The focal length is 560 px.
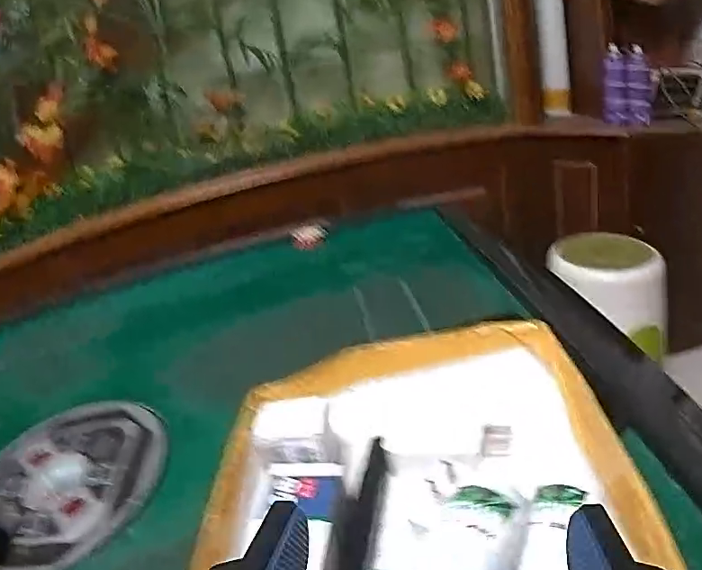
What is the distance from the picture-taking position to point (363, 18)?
4.393 ft

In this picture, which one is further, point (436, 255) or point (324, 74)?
point (324, 74)

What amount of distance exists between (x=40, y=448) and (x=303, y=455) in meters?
0.279

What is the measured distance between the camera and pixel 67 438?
40.7 centimetres

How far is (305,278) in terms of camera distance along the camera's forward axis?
60.6cm

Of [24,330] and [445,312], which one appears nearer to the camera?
[445,312]

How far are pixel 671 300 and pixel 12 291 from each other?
1.864m

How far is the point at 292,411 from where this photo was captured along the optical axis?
0.935 feet

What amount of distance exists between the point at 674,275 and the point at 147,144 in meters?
1.499

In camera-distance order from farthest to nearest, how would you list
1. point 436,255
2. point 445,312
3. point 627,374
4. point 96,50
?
point 96,50 → point 436,255 → point 445,312 → point 627,374

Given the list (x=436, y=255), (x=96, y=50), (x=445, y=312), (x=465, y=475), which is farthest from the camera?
(x=96, y=50)

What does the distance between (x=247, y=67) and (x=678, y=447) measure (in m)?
1.333

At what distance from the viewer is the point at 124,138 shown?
1.322m

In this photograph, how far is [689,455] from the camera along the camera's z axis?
0.252m

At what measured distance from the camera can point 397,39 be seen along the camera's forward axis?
4.495ft

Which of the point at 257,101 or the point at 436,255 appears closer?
the point at 436,255

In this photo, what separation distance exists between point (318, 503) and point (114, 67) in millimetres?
1346

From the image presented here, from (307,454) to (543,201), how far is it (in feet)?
4.341

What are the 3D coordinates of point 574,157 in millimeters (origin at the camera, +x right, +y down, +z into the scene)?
(575, -357, 1362)

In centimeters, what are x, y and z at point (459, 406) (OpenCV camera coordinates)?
(6.0, 6.7, 29.7)

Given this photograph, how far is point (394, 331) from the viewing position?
46.0 cm

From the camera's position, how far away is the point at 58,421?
438mm

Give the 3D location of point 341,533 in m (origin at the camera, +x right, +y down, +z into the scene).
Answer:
(-0.006, 0.111, 0.231)
